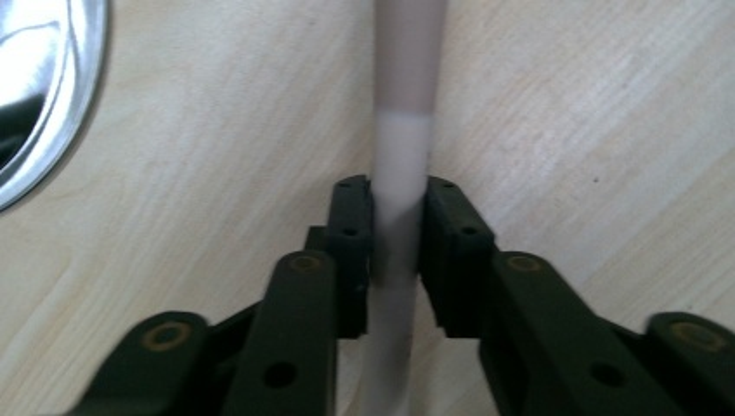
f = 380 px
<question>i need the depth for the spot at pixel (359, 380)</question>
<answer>4.4 inches</answer>
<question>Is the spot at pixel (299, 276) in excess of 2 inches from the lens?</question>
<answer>yes</answer>
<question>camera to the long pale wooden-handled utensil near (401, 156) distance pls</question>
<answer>3.3 inches</answer>
